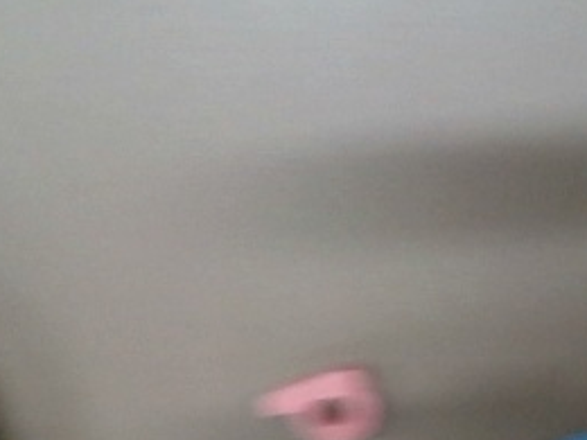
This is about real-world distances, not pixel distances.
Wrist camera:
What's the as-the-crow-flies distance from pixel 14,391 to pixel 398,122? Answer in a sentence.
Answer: Between pixel 14,391 and pixel 398,122, the distance is 6.4 in.
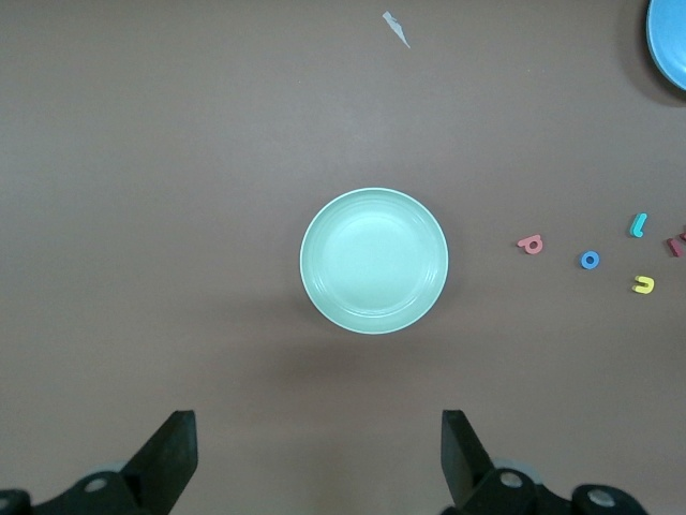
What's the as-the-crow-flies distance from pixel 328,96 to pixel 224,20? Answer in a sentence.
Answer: Between pixel 328,96 and pixel 224,20, the distance is 6.4 in.
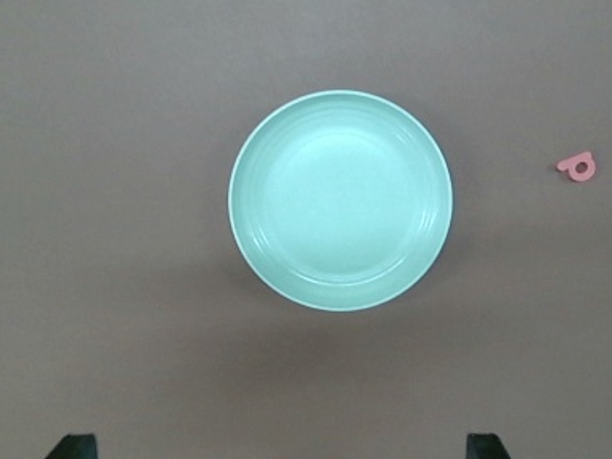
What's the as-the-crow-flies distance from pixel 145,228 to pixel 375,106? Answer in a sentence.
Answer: Between pixel 145,228 and pixel 375,106, the distance is 9.4 in.
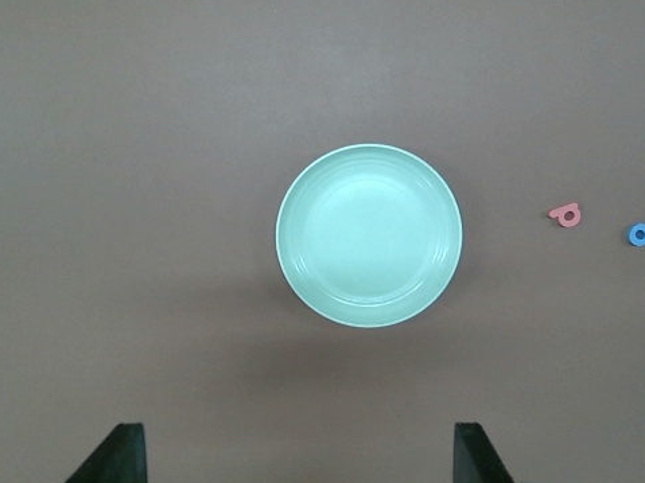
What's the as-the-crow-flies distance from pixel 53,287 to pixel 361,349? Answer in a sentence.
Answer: Between pixel 53,287 and pixel 361,349, the distance is 14.0 in.
